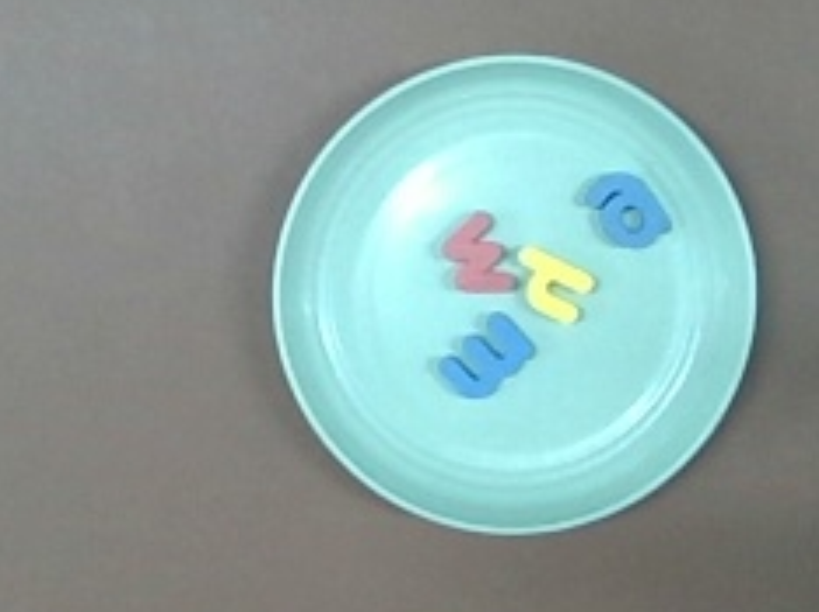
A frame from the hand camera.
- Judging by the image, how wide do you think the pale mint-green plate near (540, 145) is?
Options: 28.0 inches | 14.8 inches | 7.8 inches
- 7.8 inches
